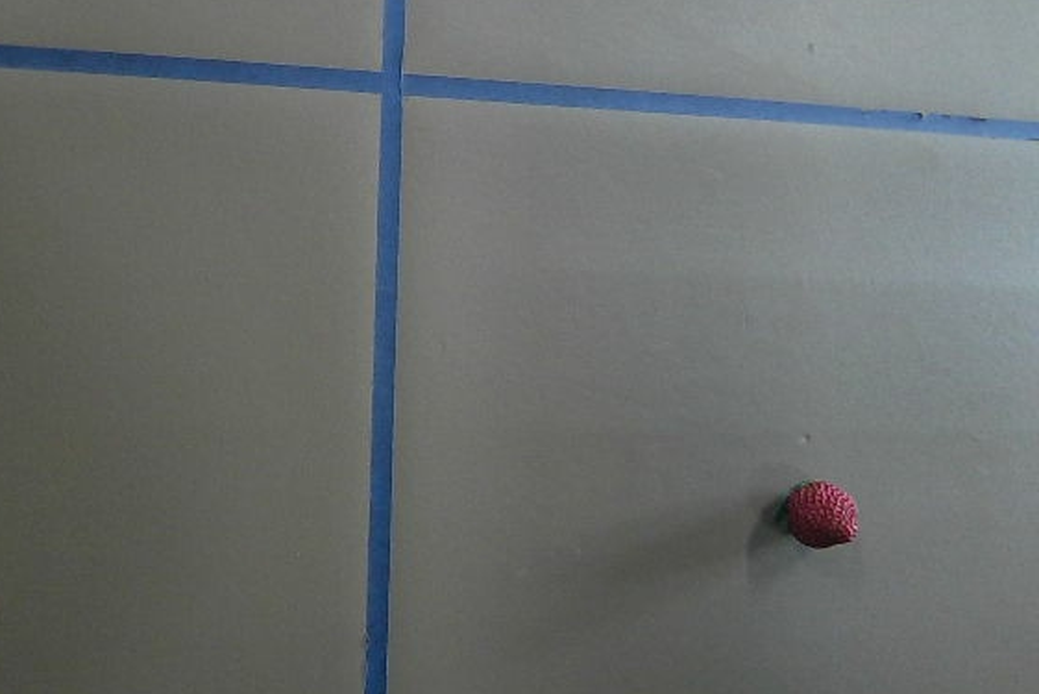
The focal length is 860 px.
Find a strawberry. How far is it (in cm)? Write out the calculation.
Location: (819, 509)
Opposite edges: (819, 482), (819, 546)
Size in pixels = 546 - 482 = 64 px
Real size ~ 2.9 cm
Distance = focal length * real size / size in pixels = 860 * 2.9 / 64 = 39.0 cm
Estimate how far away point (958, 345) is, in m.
0.431
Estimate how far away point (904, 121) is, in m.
0.429
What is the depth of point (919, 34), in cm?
43.1
